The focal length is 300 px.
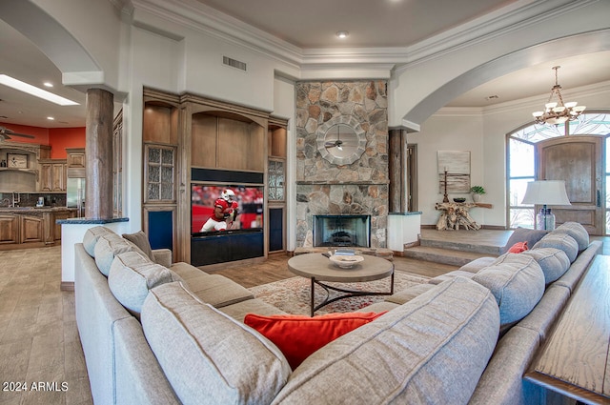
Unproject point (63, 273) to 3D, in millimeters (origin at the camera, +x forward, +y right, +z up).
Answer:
(3520, -2863, -836)

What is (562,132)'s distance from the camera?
7.10 m

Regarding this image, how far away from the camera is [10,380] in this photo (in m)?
1.83

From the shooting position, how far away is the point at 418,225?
6039mm

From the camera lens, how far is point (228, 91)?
4.44 meters

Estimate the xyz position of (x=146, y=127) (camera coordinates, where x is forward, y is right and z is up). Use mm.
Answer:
(4203, -2245, 1065)

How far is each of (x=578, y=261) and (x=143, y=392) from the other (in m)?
2.38

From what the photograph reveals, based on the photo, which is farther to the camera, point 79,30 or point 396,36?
point 396,36

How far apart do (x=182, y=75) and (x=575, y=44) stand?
5285 mm

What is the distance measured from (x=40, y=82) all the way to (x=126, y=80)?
3.01 meters

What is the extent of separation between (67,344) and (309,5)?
4491 millimetres

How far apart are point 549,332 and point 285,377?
37.8 inches

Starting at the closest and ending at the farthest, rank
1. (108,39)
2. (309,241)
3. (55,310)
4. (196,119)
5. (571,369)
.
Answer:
(571,369), (55,310), (108,39), (196,119), (309,241)

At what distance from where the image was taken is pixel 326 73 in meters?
5.36

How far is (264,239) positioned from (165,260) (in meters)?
2.38

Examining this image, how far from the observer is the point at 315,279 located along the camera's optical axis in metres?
2.61

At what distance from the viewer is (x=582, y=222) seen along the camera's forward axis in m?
6.84

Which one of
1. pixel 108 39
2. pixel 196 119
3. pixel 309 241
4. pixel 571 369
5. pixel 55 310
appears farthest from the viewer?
pixel 309 241

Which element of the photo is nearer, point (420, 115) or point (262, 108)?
point (262, 108)

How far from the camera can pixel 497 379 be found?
2.34ft

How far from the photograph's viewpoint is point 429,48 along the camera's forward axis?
16.1 feet

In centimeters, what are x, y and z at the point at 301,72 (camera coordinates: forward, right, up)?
(540, -6, 236)
